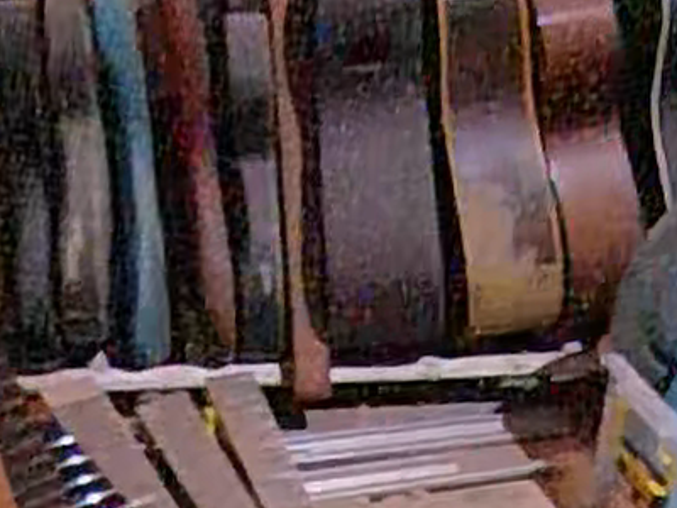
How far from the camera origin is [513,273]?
1.556m

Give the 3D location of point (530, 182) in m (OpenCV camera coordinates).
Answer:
(0.228, -0.085, 1.524)

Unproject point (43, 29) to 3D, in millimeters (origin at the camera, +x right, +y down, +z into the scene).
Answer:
(-333, -253, 1471)

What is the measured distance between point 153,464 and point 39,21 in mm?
518

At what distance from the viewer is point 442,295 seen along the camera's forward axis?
158.9 cm

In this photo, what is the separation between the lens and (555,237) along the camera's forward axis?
1542 millimetres

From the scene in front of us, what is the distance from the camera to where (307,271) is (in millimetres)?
1615

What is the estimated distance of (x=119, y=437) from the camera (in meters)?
1.439

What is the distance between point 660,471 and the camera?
1.335 metres

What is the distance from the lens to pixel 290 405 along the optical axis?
1.634 metres

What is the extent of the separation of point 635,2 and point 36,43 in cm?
68.7

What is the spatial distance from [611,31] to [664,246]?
0.312 meters

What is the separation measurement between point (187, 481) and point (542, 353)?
488mm

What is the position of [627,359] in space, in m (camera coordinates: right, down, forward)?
(0.327, 0.120, 1.448)

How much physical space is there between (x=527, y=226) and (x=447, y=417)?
274 millimetres

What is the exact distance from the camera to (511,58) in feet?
4.933

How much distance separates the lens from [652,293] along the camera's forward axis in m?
1.409
